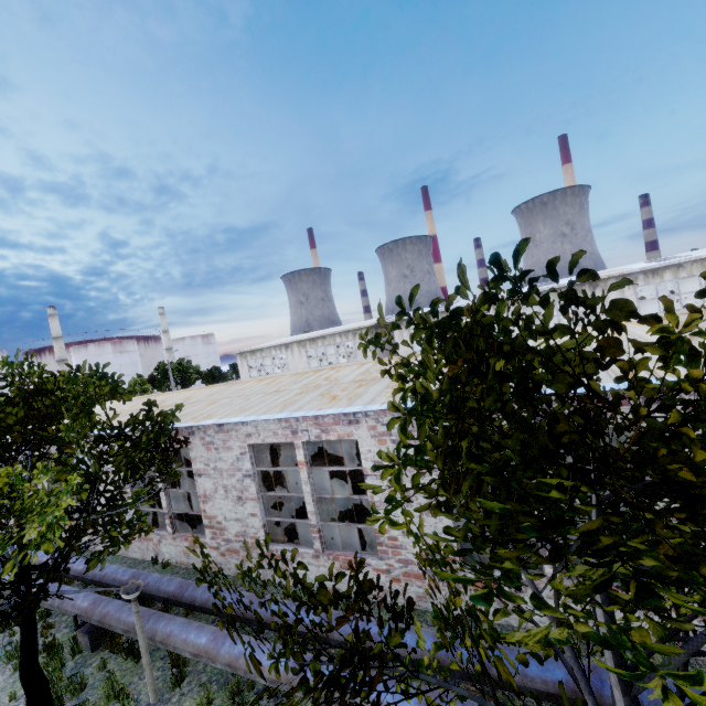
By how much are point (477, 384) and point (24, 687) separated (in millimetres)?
10623

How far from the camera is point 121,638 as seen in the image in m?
9.20

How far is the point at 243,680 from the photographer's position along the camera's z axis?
24.7ft

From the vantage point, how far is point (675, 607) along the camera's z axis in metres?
3.33

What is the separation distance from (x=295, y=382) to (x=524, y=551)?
1341 cm

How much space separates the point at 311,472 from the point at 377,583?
7.27 m

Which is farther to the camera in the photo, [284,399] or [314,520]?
[284,399]

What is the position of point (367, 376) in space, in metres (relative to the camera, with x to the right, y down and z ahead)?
(0.51, 0.81, 12.07)

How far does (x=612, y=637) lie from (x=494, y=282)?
1.53 metres

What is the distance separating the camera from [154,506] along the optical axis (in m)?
18.5

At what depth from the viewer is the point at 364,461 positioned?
8.83 meters

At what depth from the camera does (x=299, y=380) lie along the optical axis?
1459cm

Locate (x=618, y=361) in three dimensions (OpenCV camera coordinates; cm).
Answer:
(153, 5, 203)

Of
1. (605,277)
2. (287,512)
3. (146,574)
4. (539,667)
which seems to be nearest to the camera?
(539,667)

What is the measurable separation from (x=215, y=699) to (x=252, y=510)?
4197mm

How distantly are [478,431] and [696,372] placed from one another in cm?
100

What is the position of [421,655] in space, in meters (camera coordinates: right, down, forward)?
(1.19, 5.24, 6.11)

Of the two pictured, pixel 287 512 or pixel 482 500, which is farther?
pixel 287 512

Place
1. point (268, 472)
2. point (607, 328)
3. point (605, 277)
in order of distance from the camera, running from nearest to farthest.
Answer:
1. point (607, 328)
2. point (268, 472)
3. point (605, 277)

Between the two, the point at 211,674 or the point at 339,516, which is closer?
the point at 211,674

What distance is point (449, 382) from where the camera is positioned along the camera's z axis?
6.07 ft

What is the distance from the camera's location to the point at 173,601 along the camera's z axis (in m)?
9.01

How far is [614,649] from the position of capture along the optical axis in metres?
1.26
